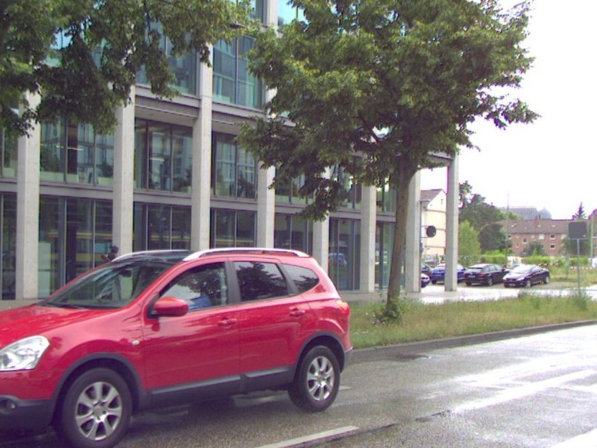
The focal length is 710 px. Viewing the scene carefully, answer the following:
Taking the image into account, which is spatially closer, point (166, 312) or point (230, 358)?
point (166, 312)

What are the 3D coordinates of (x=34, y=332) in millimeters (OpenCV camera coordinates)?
(-2108, 831, 5411)

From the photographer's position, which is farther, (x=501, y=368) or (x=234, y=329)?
(x=501, y=368)

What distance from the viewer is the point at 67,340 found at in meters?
5.36

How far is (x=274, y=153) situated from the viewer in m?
18.1

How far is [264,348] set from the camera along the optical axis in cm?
675

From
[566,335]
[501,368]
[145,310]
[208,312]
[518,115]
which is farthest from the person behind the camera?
[518,115]

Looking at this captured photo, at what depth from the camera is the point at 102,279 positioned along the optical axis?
7.23 meters

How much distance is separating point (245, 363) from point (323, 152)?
30.2 feet

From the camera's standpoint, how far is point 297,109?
17.7m

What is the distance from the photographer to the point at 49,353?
5.32 m

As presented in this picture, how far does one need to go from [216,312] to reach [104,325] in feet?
3.88

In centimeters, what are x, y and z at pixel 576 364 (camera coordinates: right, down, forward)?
(408, 205, 1164)

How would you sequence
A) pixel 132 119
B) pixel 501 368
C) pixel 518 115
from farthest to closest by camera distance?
pixel 132 119
pixel 518 115
pixel 501 368

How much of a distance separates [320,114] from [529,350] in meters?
5.92

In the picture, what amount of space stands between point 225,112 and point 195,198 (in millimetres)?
3623

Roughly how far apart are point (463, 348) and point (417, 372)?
3.51m

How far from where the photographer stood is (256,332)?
6684 mm

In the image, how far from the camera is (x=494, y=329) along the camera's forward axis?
16231mm

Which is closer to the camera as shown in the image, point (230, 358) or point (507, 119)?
point (230, 358)

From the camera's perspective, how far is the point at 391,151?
1738 centimetres

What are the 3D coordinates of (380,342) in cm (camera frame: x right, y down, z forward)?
(139, 201, 1291)

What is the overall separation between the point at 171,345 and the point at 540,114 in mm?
14042
